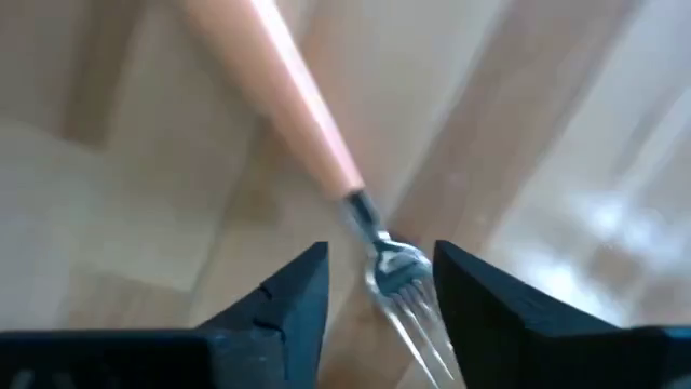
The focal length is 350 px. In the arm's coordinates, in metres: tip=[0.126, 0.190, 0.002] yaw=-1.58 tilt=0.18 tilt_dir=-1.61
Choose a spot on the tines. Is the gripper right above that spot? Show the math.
Tines: pixel (402, 283)
Going straight down, the gripper lands at: (373, 232)
Gap right in the picture ≈ 0.012 m
Gap up in the picture ≈ -0.024 m
Picture right, in the arm's axes = (cos(yaw), sin(yaw)) = (cos(-1.58), sin(-1.58)) = (-0.009, -1.000)
Picture up, in the arm's axes = (-sin(yaw), cos(yaw)) = (1.000, -0.009)
Move = gap right · picture right + gap up · picture up = 0.012 · (-0.009, -1.000) + (-0.024) · (1.000, -0.009) = (-0.024, -0.012) m
Goal = tip + move = (0.126, 0.190) + (-0.024, -0.012) = (0.102, 0.178) m
Distance to move = √((-0.024)² + (-0.012)²) = 0.027 m
Lined up (within 0.02 m)? 0.027 ≥ 0.02, so no
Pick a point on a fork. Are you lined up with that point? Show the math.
Fork: pixel (323, 141)
Going straight down, the gripper lands at: (373, 232)
Gap right in the picture ≈ -0.017 m
Gap up in the picture ≈ 0.035 m
Picture right, in the arm's axes = (cos(yaw), sin(yaw)) = (cos(-1.58), sin(-1.58)) = (-0.009, -1.000)
Picture up, in the arm's axes = (-sin(yaw), cos(yaw)) = (1.000, -0.009)
Move = gap right · picture right + gap up · picture up = -0.017 · (-0.009, -1.000) + 0.035 · (1.000, -0.009) = (0.035, 0.017) m
Goal = tip + move = (0.126, 0.190) + (0.035, 0.017) = (0.161, 0.207) m
Distance to move = √(0.035² + 0.017²) = 0.039 m
Lined up (within 0.02 m)? 0.039 ≥ 0.02, so no
